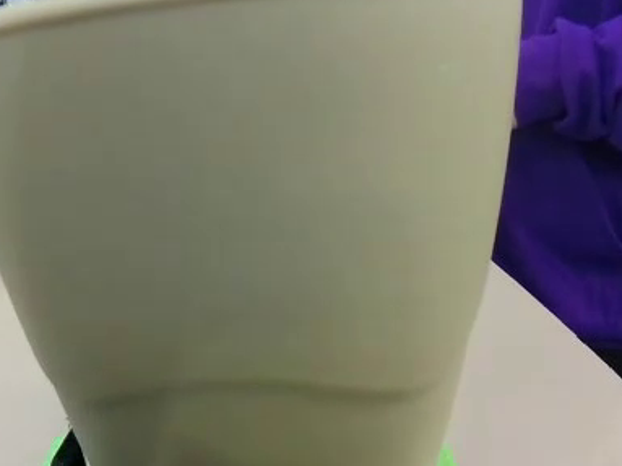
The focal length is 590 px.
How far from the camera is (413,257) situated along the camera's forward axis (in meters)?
0.069

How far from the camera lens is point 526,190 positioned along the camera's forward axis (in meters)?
0.539

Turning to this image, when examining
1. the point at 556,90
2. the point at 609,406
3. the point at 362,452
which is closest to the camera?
the point at 362,452

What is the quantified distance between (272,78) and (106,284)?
30 mm

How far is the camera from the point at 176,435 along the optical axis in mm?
75

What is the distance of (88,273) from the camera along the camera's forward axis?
0.209 feet

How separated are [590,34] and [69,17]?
48.1cm

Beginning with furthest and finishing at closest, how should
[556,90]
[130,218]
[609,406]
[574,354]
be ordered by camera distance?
[556,90] > [574,354] > [609,406] > [130,218]

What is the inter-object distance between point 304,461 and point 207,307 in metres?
0.029

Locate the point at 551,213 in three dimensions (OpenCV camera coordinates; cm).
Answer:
(22.7, -2.1, 52.6)

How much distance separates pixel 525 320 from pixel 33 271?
246 mm

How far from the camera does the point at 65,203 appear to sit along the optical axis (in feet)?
0.196

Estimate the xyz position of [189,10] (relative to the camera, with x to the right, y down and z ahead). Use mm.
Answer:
(-11, -21, 52)

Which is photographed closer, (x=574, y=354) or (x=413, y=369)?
(x=413, y=369)

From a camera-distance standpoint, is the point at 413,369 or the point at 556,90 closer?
the point at 413,369

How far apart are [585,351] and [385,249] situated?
0.216m

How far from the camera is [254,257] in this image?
63mm

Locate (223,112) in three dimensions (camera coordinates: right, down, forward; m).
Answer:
(-0.008, -0.012, 0.057)

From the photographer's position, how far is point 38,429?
0.698 ft

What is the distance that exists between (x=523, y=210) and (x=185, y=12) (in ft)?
1.775

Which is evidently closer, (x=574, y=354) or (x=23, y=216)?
(x=23, y=216)

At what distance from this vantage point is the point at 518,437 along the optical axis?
0.657ft

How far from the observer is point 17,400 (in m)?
0.229
